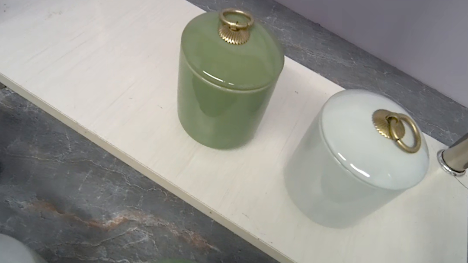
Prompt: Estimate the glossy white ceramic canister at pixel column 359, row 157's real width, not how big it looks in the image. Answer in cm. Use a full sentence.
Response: The width of the glossy white ceramic canister at pixel column 359, row 157 is 7.0 centimetres.

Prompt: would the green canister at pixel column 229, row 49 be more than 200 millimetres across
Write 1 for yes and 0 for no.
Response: 0

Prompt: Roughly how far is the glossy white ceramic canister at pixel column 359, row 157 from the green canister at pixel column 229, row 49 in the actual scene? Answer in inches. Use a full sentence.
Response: The distance of the glossy white ceramic canister at pixel column 359, row 157 from the green canister at pixel column 229, row 49 is about 4.1 inches.

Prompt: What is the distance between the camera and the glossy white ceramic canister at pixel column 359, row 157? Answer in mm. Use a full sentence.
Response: The glossy white ceramic canister at pixel column 359, row 157 sits 174 millimetres from the camera.

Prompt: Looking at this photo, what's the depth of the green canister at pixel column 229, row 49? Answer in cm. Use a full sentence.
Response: Looking through the camera, the green canister at pixel column 229, row 49 is about 19.3 centimetres away.

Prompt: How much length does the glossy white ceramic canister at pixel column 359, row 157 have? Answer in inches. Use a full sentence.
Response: The overall length of the glossy white ceramic canister at pixel column 359, row 157 works out to 3.9 inches.

